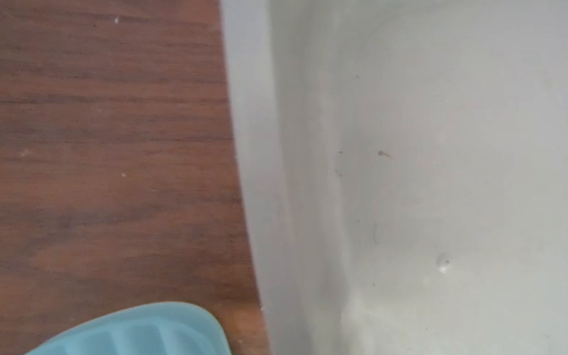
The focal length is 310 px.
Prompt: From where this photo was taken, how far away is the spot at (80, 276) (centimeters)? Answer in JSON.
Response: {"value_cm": 12.9}

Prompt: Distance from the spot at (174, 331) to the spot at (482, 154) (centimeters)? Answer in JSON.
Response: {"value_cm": 13.6}

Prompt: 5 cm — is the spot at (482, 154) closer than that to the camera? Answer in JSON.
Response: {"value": false}

